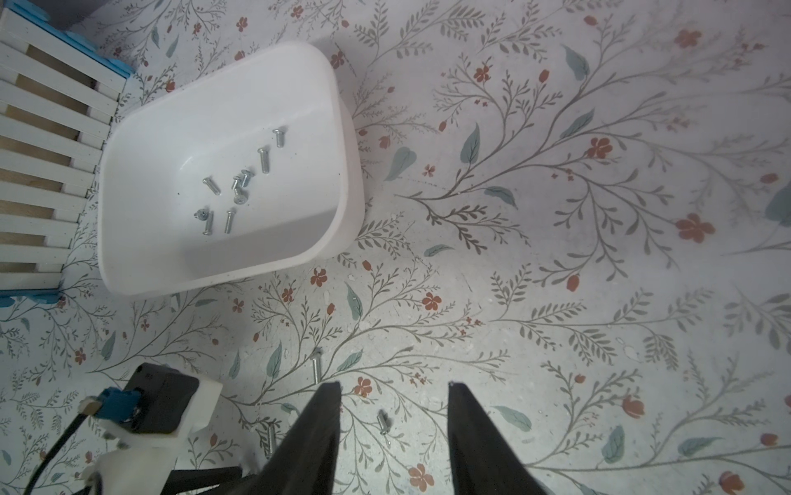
Lateral offset, tool tip to the screw @ (262,150)? Roughly is fine.
Answer:
left by 133 mm
Determine the axial distance between the fingertips and the screw @ (262,150). Roughly is fine.
Answer:
224 mm
